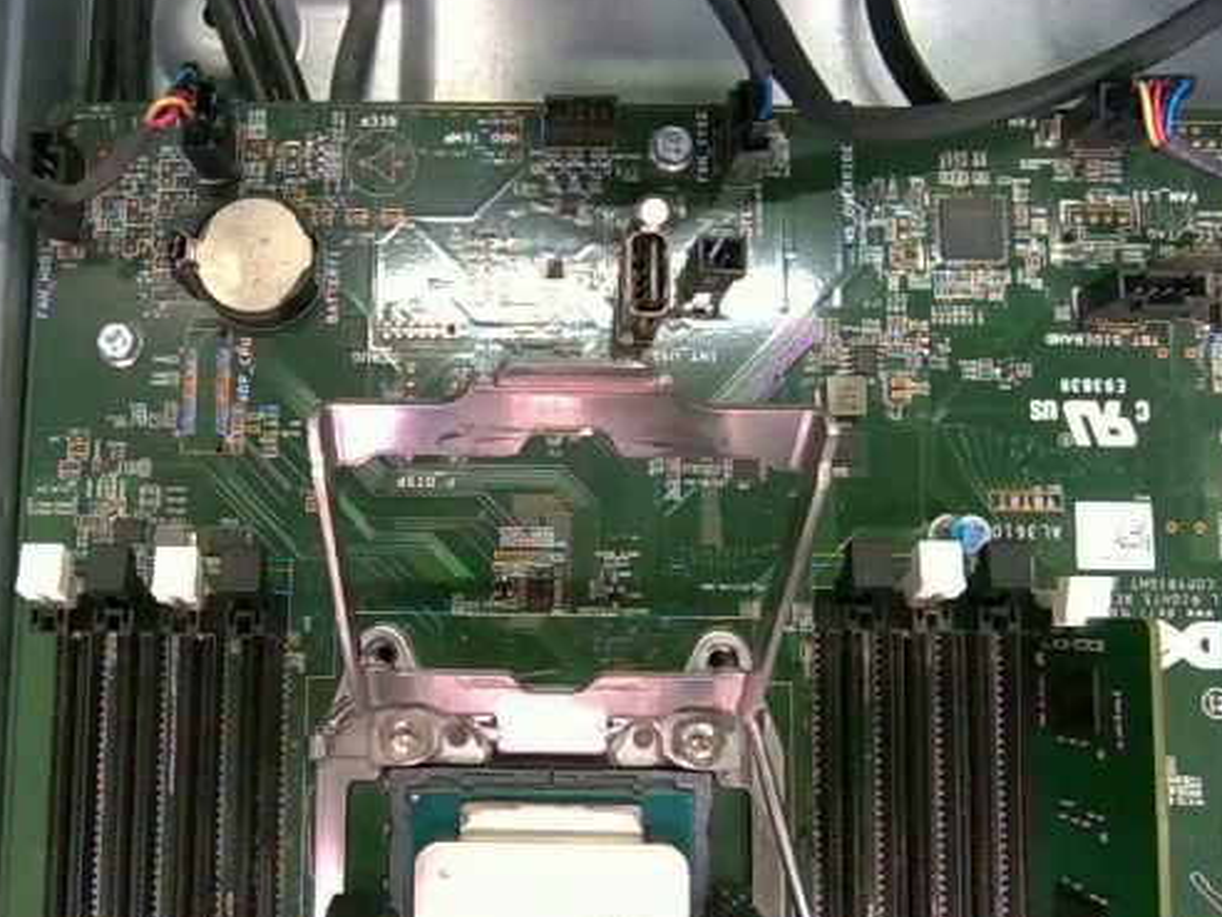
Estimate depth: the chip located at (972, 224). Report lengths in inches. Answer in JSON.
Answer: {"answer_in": 6.6}
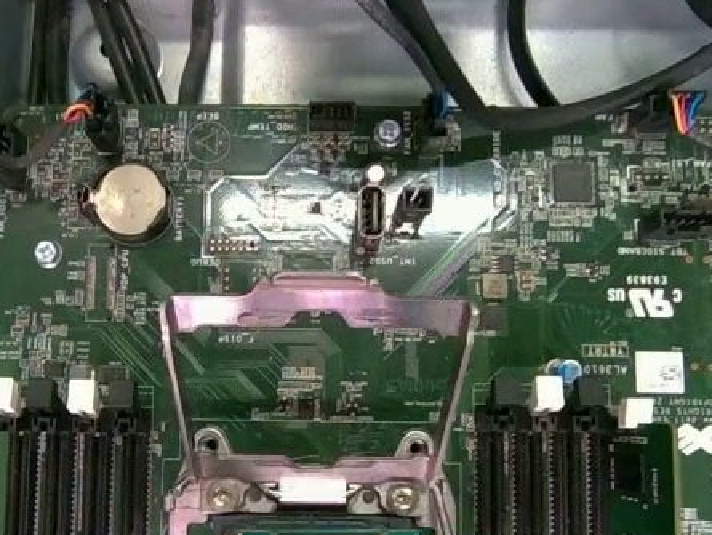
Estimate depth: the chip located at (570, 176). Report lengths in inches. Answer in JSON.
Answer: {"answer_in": 7.0}
